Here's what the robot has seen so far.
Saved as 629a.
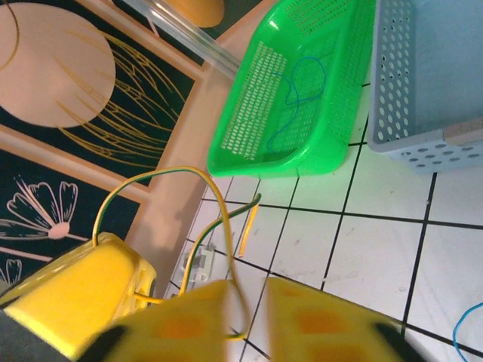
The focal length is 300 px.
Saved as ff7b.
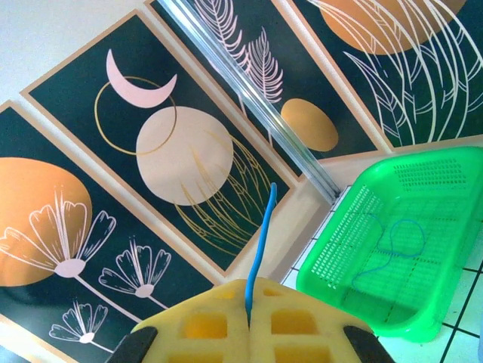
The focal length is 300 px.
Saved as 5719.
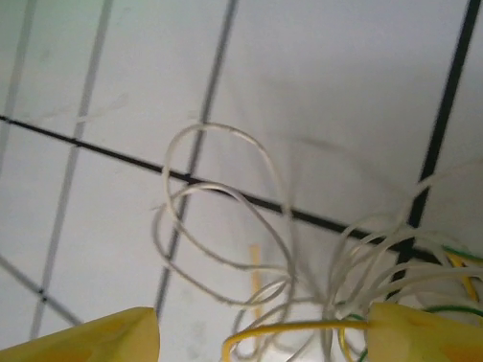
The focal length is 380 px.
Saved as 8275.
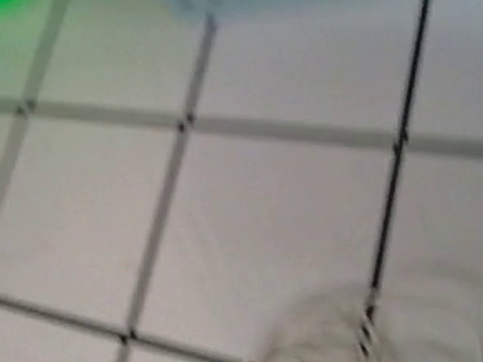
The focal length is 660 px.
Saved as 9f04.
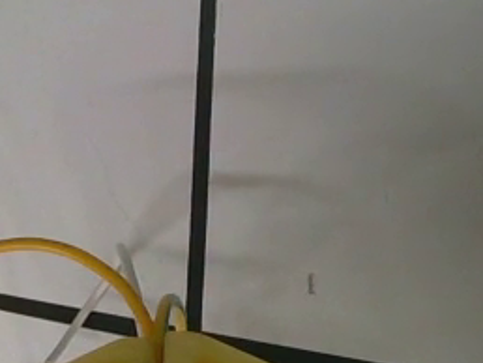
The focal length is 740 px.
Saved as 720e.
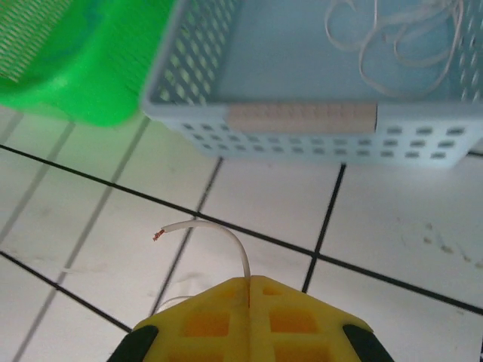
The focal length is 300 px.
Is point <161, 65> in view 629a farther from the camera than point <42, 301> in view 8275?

Yes

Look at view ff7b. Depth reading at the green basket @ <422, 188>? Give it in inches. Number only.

25.2

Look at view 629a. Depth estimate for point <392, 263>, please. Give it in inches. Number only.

12.0

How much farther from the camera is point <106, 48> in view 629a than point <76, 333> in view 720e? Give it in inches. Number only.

17.2

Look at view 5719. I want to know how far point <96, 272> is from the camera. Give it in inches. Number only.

8.4

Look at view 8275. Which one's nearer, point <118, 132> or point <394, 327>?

point <394, 327>

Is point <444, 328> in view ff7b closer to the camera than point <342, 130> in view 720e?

No

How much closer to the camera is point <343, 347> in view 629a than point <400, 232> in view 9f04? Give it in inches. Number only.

2.8

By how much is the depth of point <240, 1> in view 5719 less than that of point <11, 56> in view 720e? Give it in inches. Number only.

8.0

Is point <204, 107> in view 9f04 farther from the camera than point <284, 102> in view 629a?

No

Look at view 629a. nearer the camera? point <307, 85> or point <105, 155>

point <307, 85>

